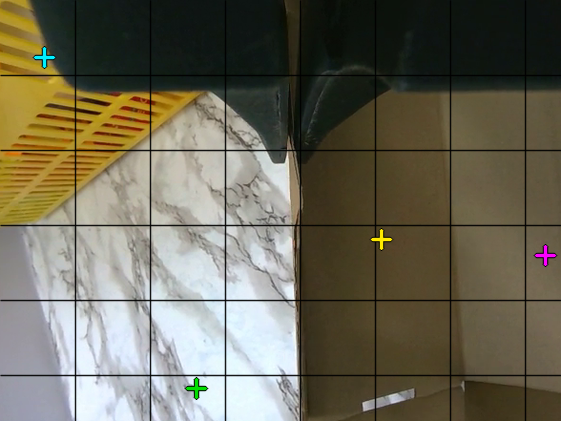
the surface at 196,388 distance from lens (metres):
0.317
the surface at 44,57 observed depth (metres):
0.210
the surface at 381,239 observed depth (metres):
0.177
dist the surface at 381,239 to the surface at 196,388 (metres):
0.229
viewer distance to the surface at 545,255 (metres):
0.168
